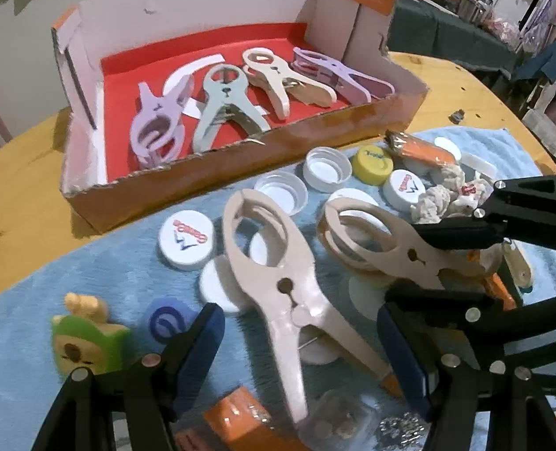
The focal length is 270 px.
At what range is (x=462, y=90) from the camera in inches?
13.17

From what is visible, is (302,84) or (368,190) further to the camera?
(302,84)

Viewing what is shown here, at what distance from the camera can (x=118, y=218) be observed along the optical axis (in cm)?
14.7

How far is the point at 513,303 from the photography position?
0.137m

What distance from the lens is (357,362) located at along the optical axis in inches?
4.13

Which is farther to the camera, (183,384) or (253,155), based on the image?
(253,155)

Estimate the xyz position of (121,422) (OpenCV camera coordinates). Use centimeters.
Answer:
(-7.8, 9.1, 8.8)

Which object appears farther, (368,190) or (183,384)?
(368,190)

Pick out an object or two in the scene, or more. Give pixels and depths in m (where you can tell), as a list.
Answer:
- round wooden table (0, 212)
- dark-clothed side table (441, 25): 0.533 m

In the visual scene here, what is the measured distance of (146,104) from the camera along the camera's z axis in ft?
0.571

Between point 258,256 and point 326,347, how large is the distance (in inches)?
2.26

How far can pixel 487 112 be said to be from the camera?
1.027ft

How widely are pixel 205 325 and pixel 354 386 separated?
3.28 inches

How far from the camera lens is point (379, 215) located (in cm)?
13.7

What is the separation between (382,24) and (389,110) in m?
0.112

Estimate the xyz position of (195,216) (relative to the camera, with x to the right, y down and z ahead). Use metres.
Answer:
(-0.044, -0.005, 0.141)

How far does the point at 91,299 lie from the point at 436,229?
0.179 m

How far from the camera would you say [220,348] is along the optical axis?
4.89 inches
